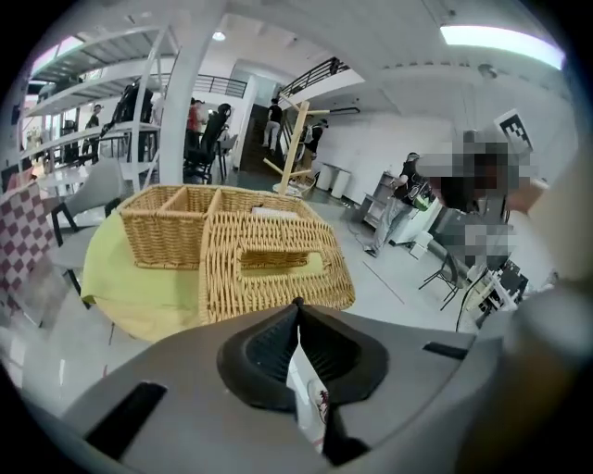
- Out of the surface at (400,136) and the surface at (329,149), which one is the farther away?
- The surface at (329,149).
- Which is nearer to us in this shot, the surface at (343,193) or the surface at (388,258)?
- The surface at (388,258).
- distance from camera to the surface at (382,233) (metres)?
- 1.87 metres.
- How far does the surface at (359,144) lie from the point of view of this shot (metres)?
- 3.07 metres.
- What is the depth value of the surface at (275,186) (metres)?
- 1.79 metres.
